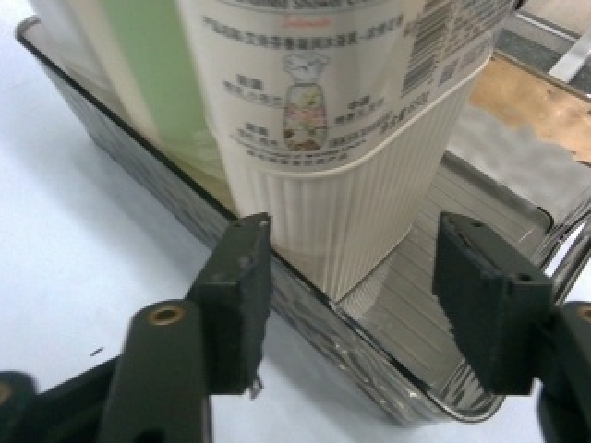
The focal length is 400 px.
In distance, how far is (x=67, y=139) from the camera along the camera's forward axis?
26.7 cm

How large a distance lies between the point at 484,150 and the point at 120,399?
23.3 cm

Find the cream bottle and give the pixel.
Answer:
(335, 119)

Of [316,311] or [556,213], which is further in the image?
[556,213]

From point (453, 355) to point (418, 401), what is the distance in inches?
3.05

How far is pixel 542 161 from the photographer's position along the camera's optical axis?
0.21 metres

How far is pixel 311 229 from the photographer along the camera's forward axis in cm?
12.2

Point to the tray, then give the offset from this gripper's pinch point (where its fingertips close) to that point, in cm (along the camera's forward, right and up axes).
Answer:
[519, 157], offset (10.6, 11.1, 4.2)

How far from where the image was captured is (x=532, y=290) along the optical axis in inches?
2.68

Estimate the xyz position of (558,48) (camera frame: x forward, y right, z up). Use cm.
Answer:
(125.7, 86.3, 56.7)

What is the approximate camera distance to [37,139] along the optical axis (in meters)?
0.27

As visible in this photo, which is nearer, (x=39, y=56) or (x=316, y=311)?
(x=316, y=311)

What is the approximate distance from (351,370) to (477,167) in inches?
5.92

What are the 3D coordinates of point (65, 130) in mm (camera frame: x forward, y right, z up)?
(272, -151, 60)

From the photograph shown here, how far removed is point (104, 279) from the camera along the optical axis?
0.712 feet

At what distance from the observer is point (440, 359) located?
0.622ft

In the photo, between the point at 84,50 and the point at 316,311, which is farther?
the point at 84,50

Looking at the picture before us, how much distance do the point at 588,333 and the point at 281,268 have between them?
9.0 cm

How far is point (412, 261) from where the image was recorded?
216 mm
